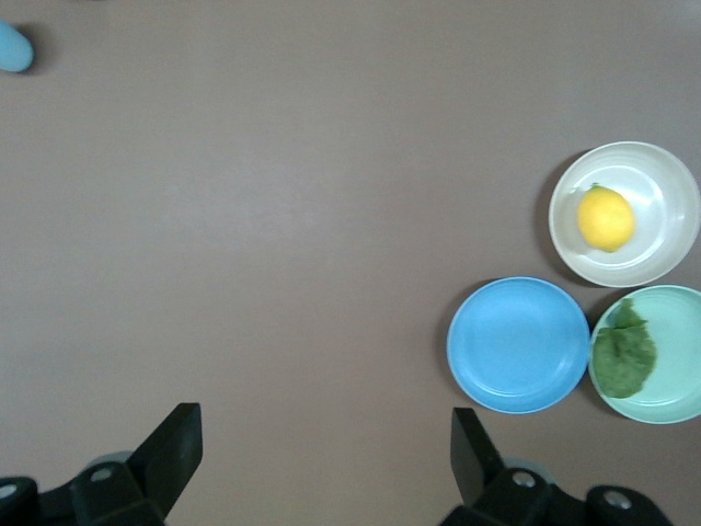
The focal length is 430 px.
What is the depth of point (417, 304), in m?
0.628
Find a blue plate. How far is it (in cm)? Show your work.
Location: (519, 333)
Edge pixels: (447, 345), (588, 345)
Span in pixels = 588 - 447 = 141 px
Physical span ≈ 19.7 cm
Depth = focal length × physical span / span in pixels = 430 × 19.7 / 141 = 60.1 cm
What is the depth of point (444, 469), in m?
0.646
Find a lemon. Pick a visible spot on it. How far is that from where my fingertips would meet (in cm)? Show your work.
Where the fingertips would meet: at (327, 428), depth ≈ 16.4 cm
Lemon: at (605, 213), depth ≈ 54.5 cm
Forward = object depth - fingertip depth = 54.5 - 16.4 = 38.1 cm
Right of the fingertips ≈ 33.5 cm
Down from the fingertips ≈ -13.3 cm
Straight-line distance = √(forward² + right² + down²) = √(38.1² + 33.5² + (-13.3)²) = 52.4 cm
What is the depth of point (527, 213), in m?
0.607
